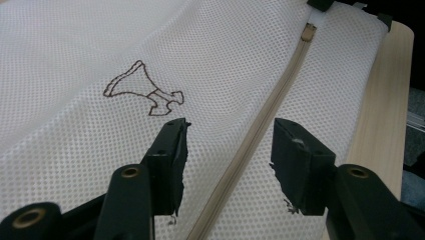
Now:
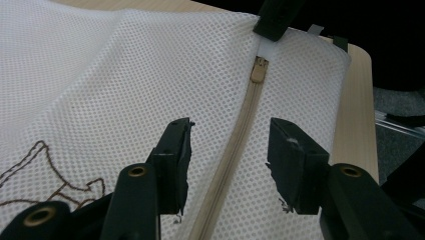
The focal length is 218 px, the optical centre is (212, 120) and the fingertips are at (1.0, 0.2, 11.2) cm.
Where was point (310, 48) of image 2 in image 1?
[353, 18]
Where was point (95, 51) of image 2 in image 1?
[175, 8]
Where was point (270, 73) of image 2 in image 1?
[317, 35]
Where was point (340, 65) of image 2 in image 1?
[377, 33]
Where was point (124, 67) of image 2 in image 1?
[199, 21]
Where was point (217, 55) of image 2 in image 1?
[274, 18]
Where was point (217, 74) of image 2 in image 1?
[272, 31]
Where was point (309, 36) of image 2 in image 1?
[353, 8]
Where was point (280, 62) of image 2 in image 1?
[326, 28]
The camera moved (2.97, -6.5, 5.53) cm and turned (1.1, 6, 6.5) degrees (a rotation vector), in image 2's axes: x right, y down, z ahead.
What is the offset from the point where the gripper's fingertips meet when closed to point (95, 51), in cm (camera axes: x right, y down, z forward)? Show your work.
In image 1: (175, 8)
Lens distortion: small
Without the rotation = (175, 8) rotated by (-1.1, -6, -6.5) degrees = (139, 17)
Shift in x = 139 − 95 = 44 px
Pixels from centre = 139 − 212 = -73 px
Depth = (focal length × move right − pixels from centre × move ahead) ÷ shift = (218 × 2.97 − (-73) × 5.53) ÷ 44 = (647.46 − (-403.69)) ÷ 44 = 1051.15 ÷ 44 = 23.9 cm
Right of the camera = (x − centre x) × depth ÷ focal length = (95 − 212) × 23.9 ÷ 218 = -12.8 cm
Down from the camera = (y − centre y) × depth ÷ focal length = (51 − 120) × 23.9 ÷ 218 = -7.6 cm
Offset = (right, down, depth) − fingertips = (-12.8, -7.6, 23.9) − (1.0, 0.2, 11.2) = (-13.8, -7.8, 12.7) cm
Is that point where the fingertips would close? no
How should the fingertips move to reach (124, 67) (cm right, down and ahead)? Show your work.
In image 1: (199, 21)
Lens distortion: small
Without the rotation = (199, 21) rotated by (-1.1, -6, -6.5) degrees = (165, 28)
Shift in x = 165 − 124 = 41 px
Pixels from centre = 165 − 212 = -47 px
Depth = (focal length × move right − pixels from centre × move ahead) ÷ shift = (218 × 2.97 − (-47) × 5.53) ÷ 41 = (647.46 − (-259.91)) ÷ 41 = 907.37 ÷ 41 = 22.1 cm
Right of the camera = (x − centre x) × depth ÷ focal length = (124 − 212) × 22.1 ÷ 218 = -8.9 cm
Down from the camera = (y − centre y) × depth ÷ focal length = (67 − 120) × 22.1 ÷ 218 = -5.4 cm
Offset = (right, down, depth) − fingertips = (-8.9, -5.4, 22.1) − (1.0, 0.2, 11.2) = (-9.9, -5.6, 10.9) cm
Is that point where the fingertips would close? no
